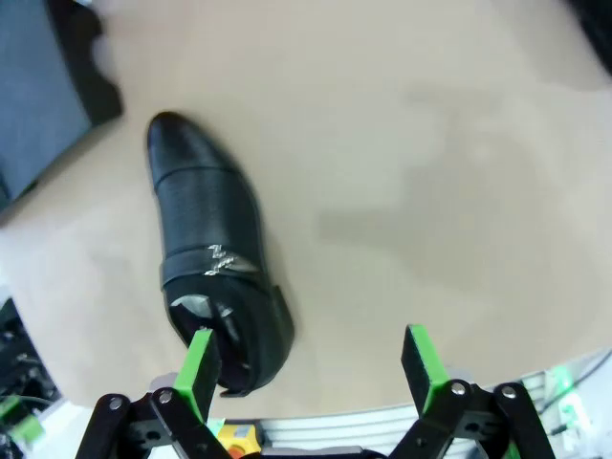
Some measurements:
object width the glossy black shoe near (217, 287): 9.3 cm
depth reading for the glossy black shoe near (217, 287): 26.7 cm
